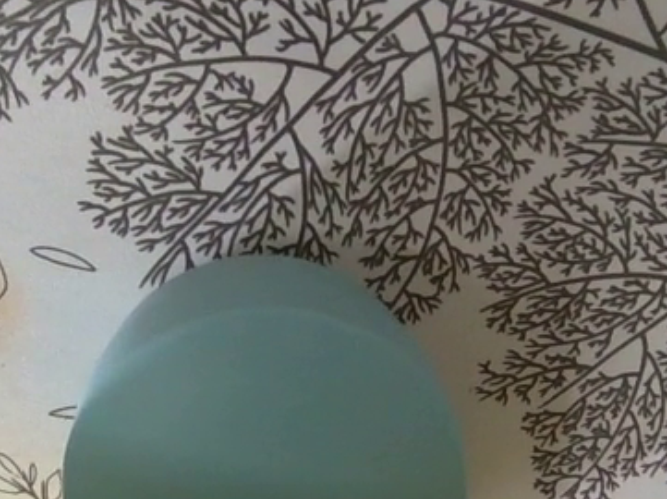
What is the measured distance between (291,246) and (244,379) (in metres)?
0.025

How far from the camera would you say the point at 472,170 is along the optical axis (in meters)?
0.087

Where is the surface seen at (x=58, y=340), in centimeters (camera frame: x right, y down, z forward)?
(-3.4, 1.1, 8.7)

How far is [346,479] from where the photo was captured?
0.067 metres

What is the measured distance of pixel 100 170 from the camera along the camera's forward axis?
81 mm

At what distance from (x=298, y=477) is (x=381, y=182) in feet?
0.118

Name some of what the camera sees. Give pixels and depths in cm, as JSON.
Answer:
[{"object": "pale teal oval charging case", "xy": [265, 498], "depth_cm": 6.7}]

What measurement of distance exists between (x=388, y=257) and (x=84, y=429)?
0.136 feet

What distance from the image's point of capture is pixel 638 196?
0.090m

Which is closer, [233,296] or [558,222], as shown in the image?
[233,296]

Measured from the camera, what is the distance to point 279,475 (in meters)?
0.066

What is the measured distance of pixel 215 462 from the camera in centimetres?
6.6

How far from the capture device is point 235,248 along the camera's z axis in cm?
8.6

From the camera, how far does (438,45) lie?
0.270 feet

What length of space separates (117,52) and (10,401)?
4.6 cm

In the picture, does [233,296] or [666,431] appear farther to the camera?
[666,431]

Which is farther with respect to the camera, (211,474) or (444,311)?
(444,311)

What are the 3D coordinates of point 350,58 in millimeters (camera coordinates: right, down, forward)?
(2, -21, 81)
